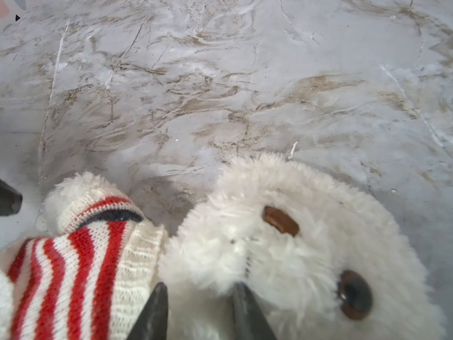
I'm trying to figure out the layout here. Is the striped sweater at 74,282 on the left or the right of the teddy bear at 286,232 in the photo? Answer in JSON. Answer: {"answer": "left"}
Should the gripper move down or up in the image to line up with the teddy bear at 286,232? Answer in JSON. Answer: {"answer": "up"}
